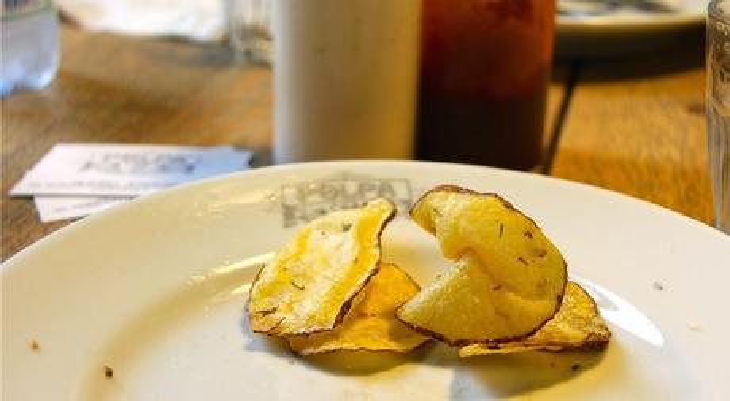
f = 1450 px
Prompt: From the camera, how far is pixel (x=462, y=286)?
A: 10.9 cm
B: 39.2 cm
C: 25.6 cm
D: 16.7 cm
Response: B

Prompt: Depth estimate for the potato chip at (x=484, y=270), please.
A: 14.0 cm
B: 39.1 cm
C: 23.4 cm
D: 8.3 cm
Response: B

Prompt: How far would I have to move to get from pixel (x=462, y=286) to the potato chip at (x=484, y=270) in a straight line?
Response: 0.7 cm

Prompt: Pixel (x=692, y=276) is how far from the camera?
A: 9.3 cm
B: 19.9 cm
C: 42.4 cm
Response: C

